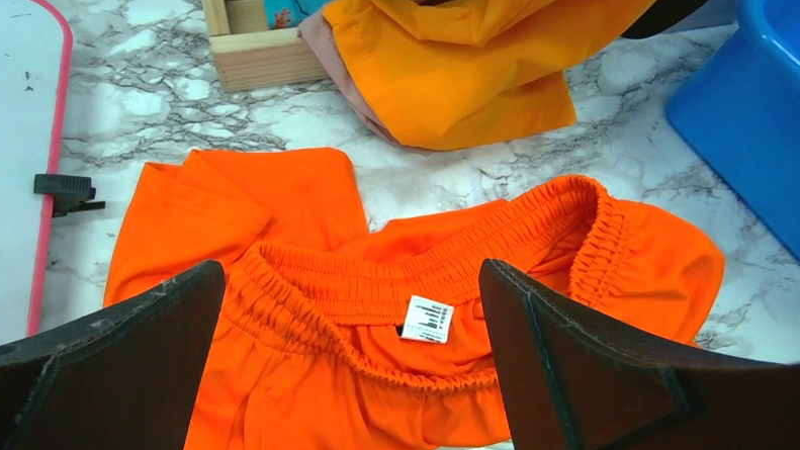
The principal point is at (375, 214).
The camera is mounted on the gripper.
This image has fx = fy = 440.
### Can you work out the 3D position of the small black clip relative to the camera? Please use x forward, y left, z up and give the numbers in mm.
(289, 202, 15)

